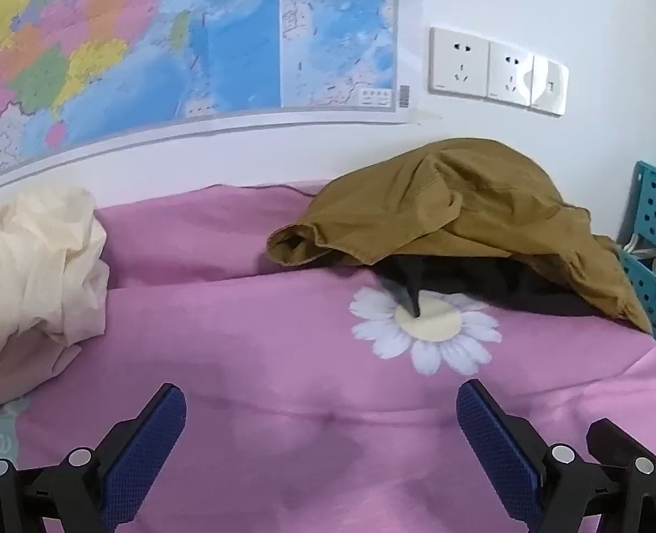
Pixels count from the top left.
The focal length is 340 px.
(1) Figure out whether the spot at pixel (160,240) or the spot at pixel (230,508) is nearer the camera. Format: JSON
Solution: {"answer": "spot at pixel (230,508)"}
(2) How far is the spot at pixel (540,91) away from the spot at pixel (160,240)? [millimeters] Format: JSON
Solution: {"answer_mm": 575}
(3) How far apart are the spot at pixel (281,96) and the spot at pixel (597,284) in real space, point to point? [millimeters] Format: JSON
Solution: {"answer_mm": 407}
